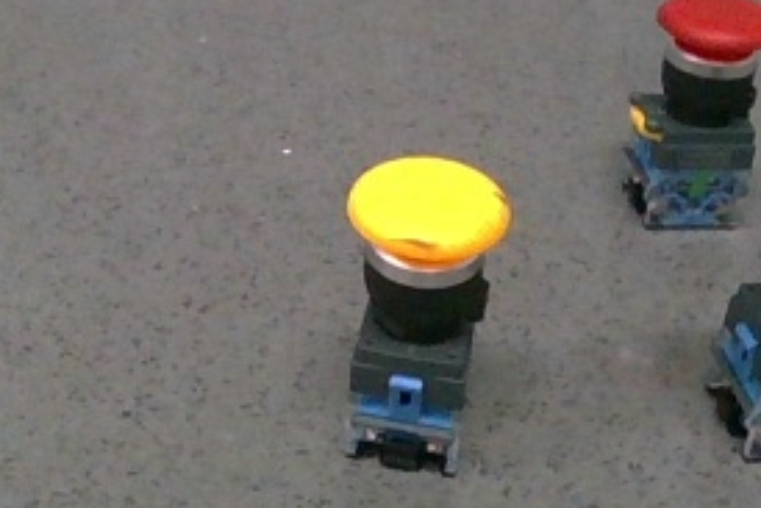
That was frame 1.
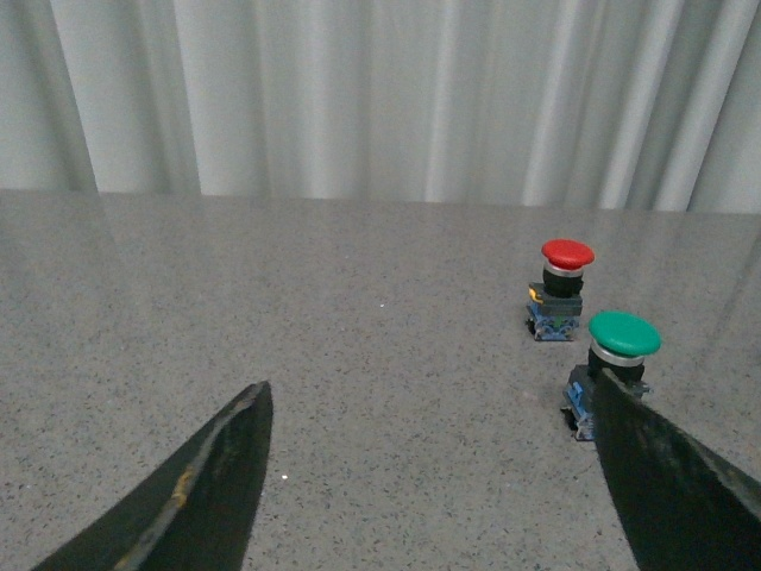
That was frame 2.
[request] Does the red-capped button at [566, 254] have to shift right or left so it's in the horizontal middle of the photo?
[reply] left
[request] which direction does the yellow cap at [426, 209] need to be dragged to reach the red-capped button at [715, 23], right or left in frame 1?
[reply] right
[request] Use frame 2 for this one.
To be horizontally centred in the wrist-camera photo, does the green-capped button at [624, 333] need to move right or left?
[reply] left
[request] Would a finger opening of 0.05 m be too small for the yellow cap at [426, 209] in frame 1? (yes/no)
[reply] No.
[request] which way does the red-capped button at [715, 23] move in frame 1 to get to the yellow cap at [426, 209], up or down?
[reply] down
